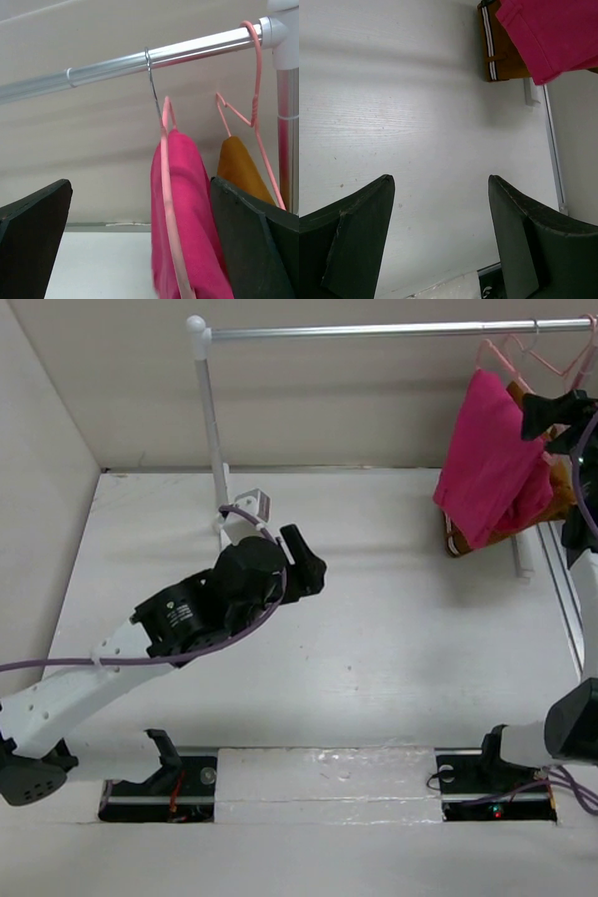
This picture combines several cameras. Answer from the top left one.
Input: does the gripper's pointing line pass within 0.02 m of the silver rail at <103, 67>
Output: no
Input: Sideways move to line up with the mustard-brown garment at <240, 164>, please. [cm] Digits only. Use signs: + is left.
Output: -14.3
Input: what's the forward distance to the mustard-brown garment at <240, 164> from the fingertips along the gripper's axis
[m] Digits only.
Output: 0.138
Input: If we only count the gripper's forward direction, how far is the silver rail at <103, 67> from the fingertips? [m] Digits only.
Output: 0.139
